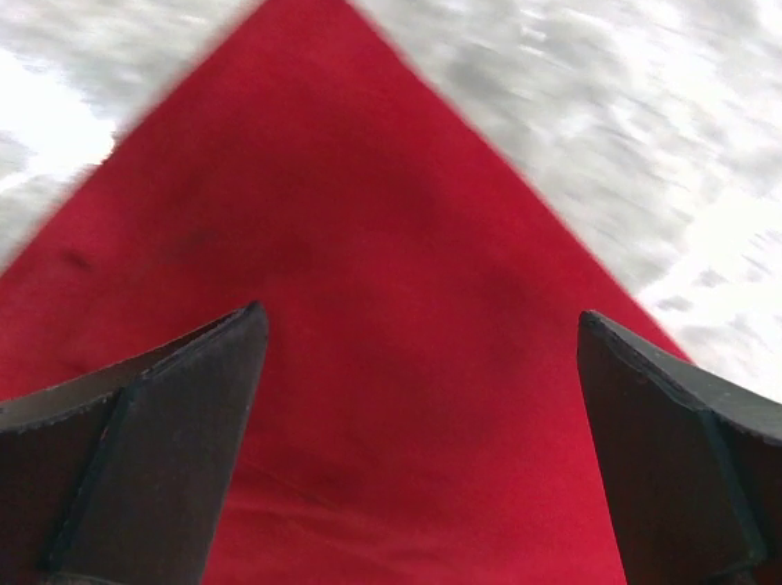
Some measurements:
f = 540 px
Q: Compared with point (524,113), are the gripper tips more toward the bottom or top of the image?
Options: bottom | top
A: bottom
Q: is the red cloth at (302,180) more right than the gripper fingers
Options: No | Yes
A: No
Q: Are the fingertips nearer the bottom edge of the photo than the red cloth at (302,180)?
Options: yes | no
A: yes
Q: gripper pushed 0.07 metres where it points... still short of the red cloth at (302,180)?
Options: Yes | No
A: No
